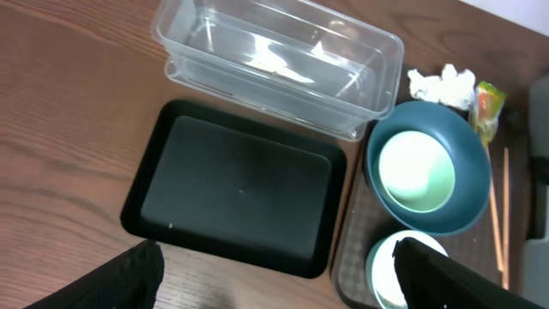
Side offset from my fingertips to the bowl @ 424,117?
Answer: 0.241 metres to the right to line up with the bowl @ 424,117.
The black tray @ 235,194, relative to the gripper: left side or right side?
Answer: The answer is left.
